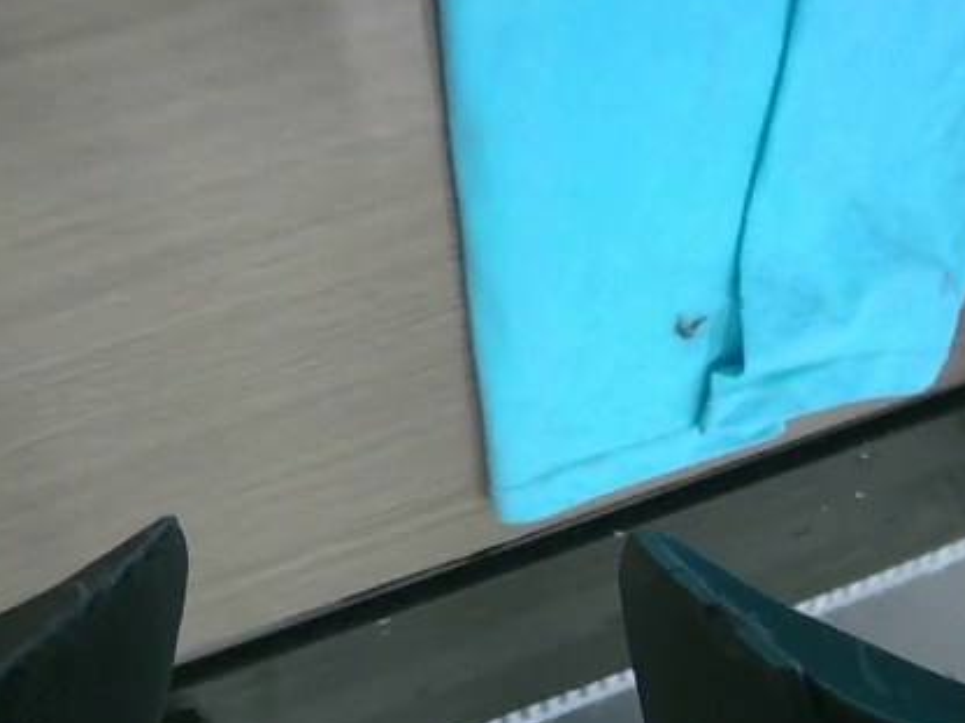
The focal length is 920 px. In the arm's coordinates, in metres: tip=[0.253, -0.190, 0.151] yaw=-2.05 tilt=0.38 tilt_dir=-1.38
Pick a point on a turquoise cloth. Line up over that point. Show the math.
Turquoise cloth: at (749, 89)
Spot straight below the gripper: (265, 212)
Offset right in the image: about 0.149 m
Offset up in the image: about 0.022 m
Image right, in the arm's axes = (cos(yaw), sin(yaw)) = (cos(-2.05), sin(-2.05)) = (-0.461, -0.887)
Image up, in the arm's axes = (-sin(yaw), cos(yaw)) = (0.887, -0.461)
Move = offset right * image right + offset up * image up = 0.149 * (-0.461, -0.887) + 0.022 * (0.887, -0.461) = (-0.049, -0.142) m
New position = tip + move = (0.253, -0.190) + (-0.049, -0.142) = (0.204, -0.332) m
Length of the move = sqrt((-0.049)^2 + (-0.142)^2) = 0.150 m
Lined up to begin with (within 0.02 m)? 0.150 >= 0.02, so no
